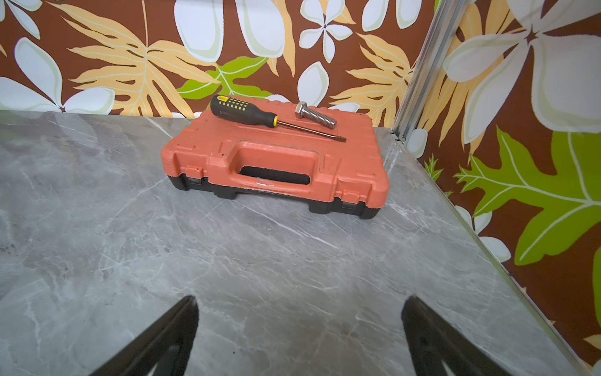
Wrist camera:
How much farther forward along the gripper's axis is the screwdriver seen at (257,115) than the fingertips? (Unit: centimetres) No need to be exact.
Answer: 23 centimetres
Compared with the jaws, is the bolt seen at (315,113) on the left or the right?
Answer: right
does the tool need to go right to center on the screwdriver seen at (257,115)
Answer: no
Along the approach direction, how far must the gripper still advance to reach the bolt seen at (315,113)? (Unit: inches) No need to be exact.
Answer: 10 inches
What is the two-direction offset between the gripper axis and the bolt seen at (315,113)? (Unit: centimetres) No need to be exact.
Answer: right by 2 centimetres and up by 4 centimetres
